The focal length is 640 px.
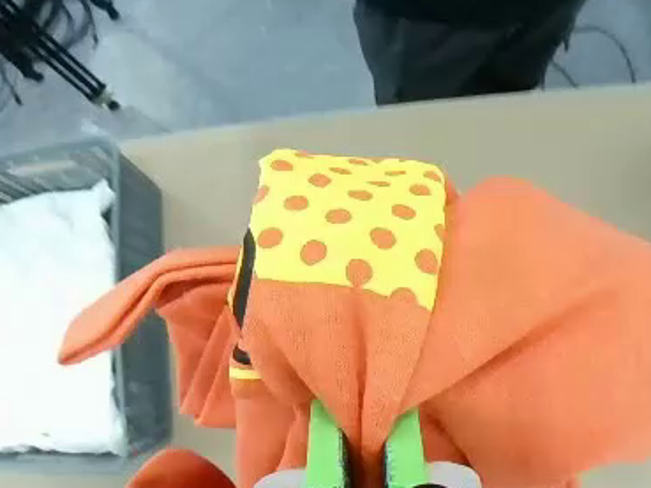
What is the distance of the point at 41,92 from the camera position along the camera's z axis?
1744 mm

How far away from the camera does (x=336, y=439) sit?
121 mm

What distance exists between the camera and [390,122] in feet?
2.124

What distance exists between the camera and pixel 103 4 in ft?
5.449

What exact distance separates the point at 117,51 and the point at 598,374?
182.2cm

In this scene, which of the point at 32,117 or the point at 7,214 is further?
the point at 32,117

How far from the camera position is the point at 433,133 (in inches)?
25.14

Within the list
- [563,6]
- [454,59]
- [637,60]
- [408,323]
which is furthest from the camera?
[637,60]

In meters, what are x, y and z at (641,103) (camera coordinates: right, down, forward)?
(0.335, -0.150, 0.610)

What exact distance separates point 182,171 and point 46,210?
0.160 m

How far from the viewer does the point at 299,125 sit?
663 millimetres

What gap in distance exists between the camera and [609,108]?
61.4cm

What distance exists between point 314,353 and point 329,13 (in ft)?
5.382

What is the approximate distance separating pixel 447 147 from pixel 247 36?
1.178 metres

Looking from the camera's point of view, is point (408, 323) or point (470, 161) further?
point (470, 161)

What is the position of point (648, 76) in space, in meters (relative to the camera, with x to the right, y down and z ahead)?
(0.849, -0.443, 1.493)

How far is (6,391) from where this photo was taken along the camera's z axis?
1.791ft

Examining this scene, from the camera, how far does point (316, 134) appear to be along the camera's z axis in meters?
0.658

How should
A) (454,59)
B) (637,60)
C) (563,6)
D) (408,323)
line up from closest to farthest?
(408,323) → (563,6) → (454,59) → (637,60)

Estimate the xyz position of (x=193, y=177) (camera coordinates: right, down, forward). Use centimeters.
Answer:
(-14.2, -7.1, 67.1)

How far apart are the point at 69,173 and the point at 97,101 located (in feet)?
3.573

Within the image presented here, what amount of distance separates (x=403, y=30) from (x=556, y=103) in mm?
235

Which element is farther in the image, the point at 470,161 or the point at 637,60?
the point at 637,60
